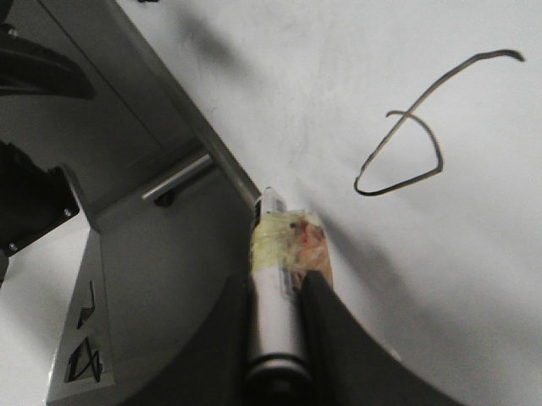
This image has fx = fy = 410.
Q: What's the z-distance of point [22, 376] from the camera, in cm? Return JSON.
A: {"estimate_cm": 49.6}
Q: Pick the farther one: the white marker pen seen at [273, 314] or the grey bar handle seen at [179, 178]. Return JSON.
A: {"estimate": "grey bar handle"}
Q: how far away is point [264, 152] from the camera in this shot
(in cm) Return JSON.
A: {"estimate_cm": 30.8}
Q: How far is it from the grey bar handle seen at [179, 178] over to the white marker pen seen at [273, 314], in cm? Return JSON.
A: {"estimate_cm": 137.2}
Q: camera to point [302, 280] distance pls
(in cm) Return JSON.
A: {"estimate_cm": 10.8}
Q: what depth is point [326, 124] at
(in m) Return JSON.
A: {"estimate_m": 0.255}
